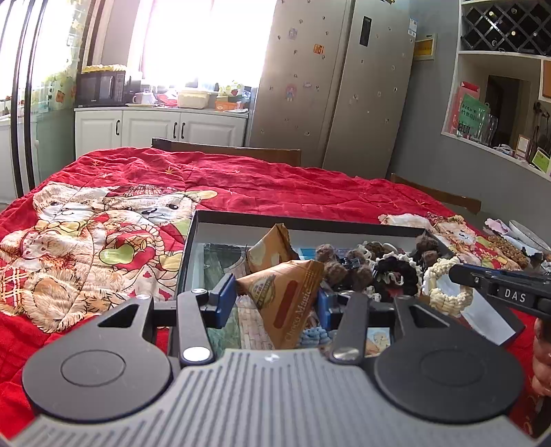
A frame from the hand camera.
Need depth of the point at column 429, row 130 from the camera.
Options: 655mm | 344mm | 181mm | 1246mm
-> 1246mm
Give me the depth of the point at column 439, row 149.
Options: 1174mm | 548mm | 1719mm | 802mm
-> 1174mm
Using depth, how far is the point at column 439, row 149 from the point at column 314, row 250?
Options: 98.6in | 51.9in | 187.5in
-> 51.9in
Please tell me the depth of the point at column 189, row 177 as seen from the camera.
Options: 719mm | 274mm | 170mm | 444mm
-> 444mm
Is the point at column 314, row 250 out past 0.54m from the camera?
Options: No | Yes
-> No
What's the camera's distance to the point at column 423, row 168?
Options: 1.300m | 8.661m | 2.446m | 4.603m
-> 1.300m
